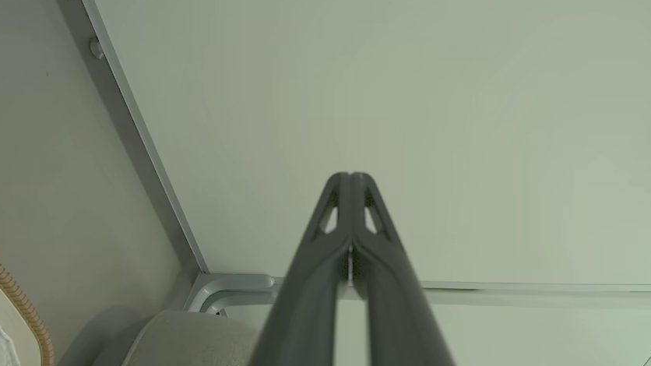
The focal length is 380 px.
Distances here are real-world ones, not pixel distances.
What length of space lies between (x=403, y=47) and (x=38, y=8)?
55.2 centimetres

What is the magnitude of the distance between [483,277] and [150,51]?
79.1cm

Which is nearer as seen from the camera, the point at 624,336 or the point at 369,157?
the point at 369,157

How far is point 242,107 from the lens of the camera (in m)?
0.641

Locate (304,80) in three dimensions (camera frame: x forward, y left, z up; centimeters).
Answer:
(59.6, 3.1, 16.4)

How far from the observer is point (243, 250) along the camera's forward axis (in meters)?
0.867

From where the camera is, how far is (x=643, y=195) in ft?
2.060

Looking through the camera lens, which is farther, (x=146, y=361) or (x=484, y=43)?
(x=146, y=361)

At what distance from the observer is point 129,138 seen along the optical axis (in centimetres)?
76.0

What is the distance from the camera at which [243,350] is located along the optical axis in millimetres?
640

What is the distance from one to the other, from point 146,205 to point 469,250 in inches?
27.13

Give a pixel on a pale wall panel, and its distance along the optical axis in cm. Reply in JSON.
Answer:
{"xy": [462, 89], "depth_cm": 56.8}

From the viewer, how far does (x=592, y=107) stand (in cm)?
54.7

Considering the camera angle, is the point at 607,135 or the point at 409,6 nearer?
the point at 409,6

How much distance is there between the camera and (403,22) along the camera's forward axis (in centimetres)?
52.1

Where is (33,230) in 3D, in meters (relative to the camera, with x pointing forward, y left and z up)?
(0.558, 0.426, -0.069)

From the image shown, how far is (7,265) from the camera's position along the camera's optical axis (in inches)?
20.40

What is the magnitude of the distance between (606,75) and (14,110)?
84.4 cm
